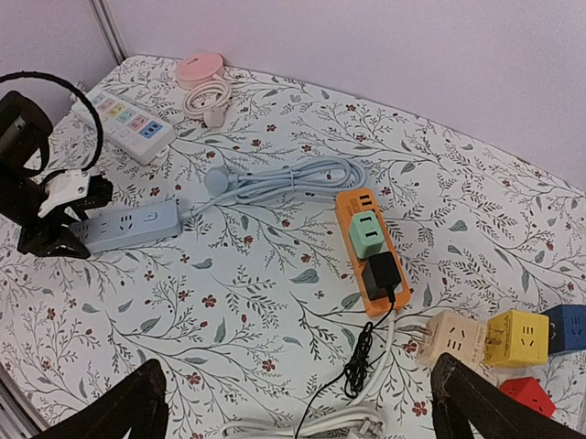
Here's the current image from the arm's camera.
1. Would a student be correct in claiming the camera is closer to the white power strip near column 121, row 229 than to the red cube near column 526, row 390? Return JSON.
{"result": "no"}
2. Towing the white power strip and the red cube near column 526, row 390 away from the lens together, is the white power strip the trailing one? Return JSON.
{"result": "no"}
3. Moving sideways at a steady speed, the white power strip would exit the picture slowest by heading which way, left or right? Return JSON.
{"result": "right"}
4. Is the claim 'the yellow cube near column 517, row 334 is not on the left side of the photo' correct? Return JSON.
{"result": "yes"}
5. If the white power strip is tapped gently on its left side as the camera sees it, so it shifts a bit, are the beige cube plug adapter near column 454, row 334 and the white power strip further apart or closer together afterwards? Return JSON.
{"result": "closer together"}
6. To push the beige cube plug adapter off the nearer of the photo's left and right edges, which side of it do I poke, right or left? Return JSON.
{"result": "left"}
